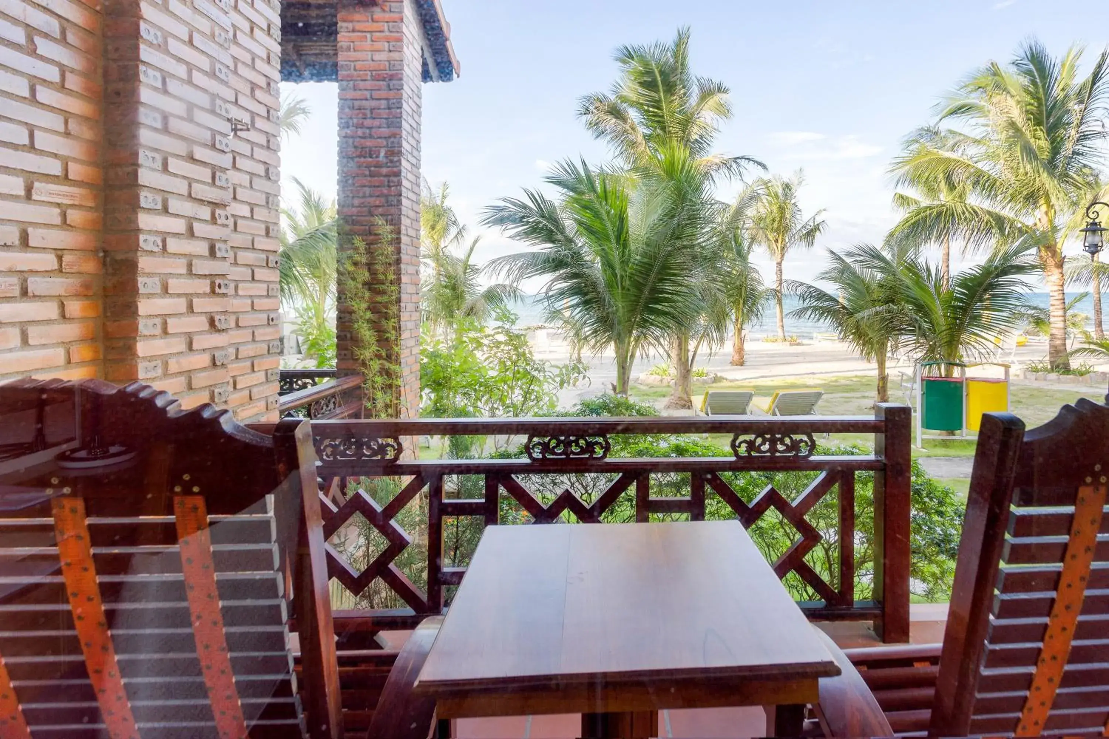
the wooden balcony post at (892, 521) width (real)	0.10 metres
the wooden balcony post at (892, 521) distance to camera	2.25 metres
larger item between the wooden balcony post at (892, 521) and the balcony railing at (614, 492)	The balcony railing
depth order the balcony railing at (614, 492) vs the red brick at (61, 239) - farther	The balcony railing
